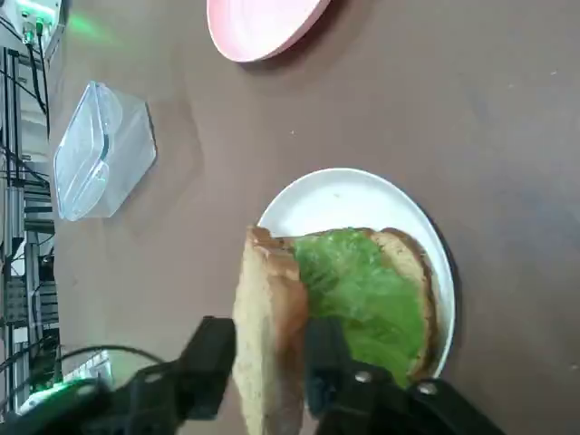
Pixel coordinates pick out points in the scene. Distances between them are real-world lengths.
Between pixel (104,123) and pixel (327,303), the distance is 40.7 centimetres.
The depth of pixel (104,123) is 46.5 centimetres.
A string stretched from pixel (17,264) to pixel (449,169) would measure 161.3 centimetres.
